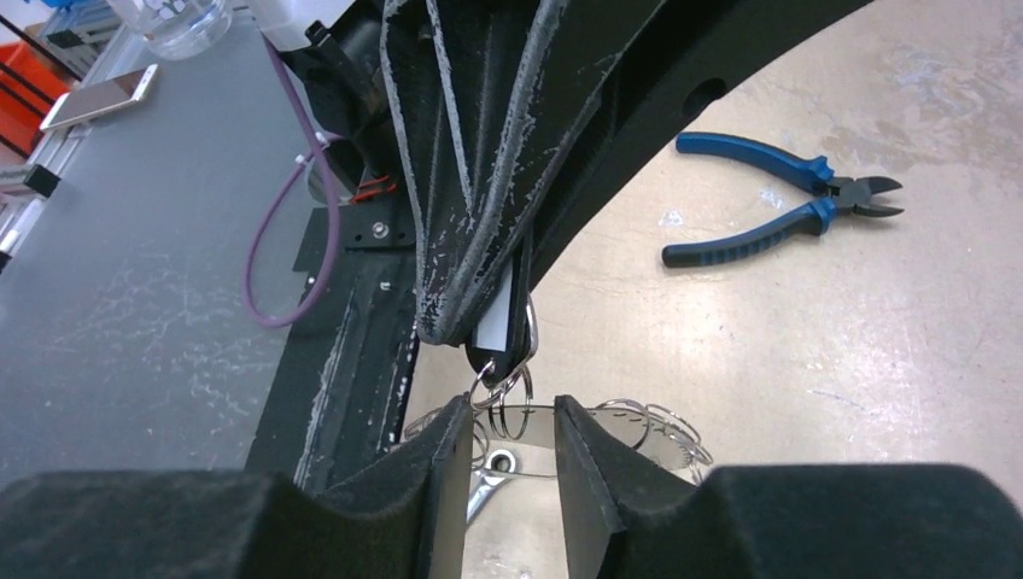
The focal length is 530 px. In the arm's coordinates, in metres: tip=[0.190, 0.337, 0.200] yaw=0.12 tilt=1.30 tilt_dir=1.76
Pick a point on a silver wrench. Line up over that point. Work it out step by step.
Silver wrench: pixel (502, 461)
Spot straight below the gripper: (514, 389)
Offset right in the image ~ -0.057 m
Offset up in the image ~ 0.016 m (measured in the arm's xy plane; from this camera angle, the point appears below the landing spot)
Image right, in the arm's axes = (cos(yaw), sin(yaw)) = (cos(0.12), sin(0.12)) = (0.993, 0.120)
Image up, in the arm's axes = (-sin(yaw), cos(yaw)) = (-0.120, 0.993)
Move = offset right * image right + offset up * image up = -0.057 * (0.993, 0.120) + 0.016 * (-0.120, 0.993) = (-0.059, 0.009) m
New position = tip + move = (0.190, 0.337) + (-0.059, 0.009) = (0.131, 0.346) m
Distance to move = sqrt((-0.059)**2 + 0.009**2) = 0.060 m
Lined up to begin with (within 0.02 m)? 0.060 >= 0.02, so no
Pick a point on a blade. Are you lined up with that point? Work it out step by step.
Blade: pixel (878, 183)
Spot straight below the gripper: (514, 389)
Offset right in the image ~ 0.197 m
Offset up in the image ~ 0.173 m
Image right, in the arm's axes = (cos(yaw), sin(yaw)) = (cos(0.12), sin(0.12)) = (0.993, 0.120)
Image up, in the arm's axes = (-sin(yaw), cos(yaw)) = (-0.120, 0.993)
Move = offset right * image right + offset up * image up = 0.197 * (0.993, 0.120) + 0.173 * (-0.120, 0.993) = (0.175, 0.195) m
New position = tip + move = (0.190, 0.337) + (0.175, 0.195) = (0.365, 0.532) m
Distance to move = sqrt(0.175**2 + 0.195**2) = 0.262 m
Lined up (within 0.02 m)? 0.262 >= 0.02, so no
